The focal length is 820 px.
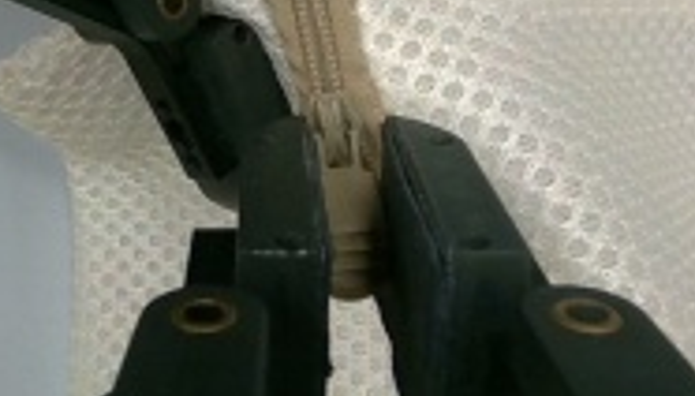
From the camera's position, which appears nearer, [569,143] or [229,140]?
[569,143]

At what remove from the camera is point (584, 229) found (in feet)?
0.340

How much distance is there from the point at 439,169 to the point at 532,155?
18 millimetres

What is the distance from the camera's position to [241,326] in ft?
0.223

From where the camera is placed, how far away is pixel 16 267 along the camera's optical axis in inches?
6.70

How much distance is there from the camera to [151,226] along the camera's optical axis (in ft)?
0.541

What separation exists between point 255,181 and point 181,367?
0.027m

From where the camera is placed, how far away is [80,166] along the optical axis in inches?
6.47

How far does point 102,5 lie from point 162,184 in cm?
5.9

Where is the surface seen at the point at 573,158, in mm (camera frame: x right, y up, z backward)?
(27, 5, -102)

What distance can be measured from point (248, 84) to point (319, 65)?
23 millimetres

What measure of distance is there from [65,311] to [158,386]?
120mm

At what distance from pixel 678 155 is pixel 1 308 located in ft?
0.474

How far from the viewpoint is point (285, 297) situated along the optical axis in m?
0.075

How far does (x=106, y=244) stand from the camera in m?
0.165

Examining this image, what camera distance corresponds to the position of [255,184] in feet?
0.274

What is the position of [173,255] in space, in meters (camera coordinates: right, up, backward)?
(-0.036, -0.012, -0.164)

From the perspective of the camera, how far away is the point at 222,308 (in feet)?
0.230

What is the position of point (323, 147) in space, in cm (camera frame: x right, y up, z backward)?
(-0.3, 0.6, -9.5)
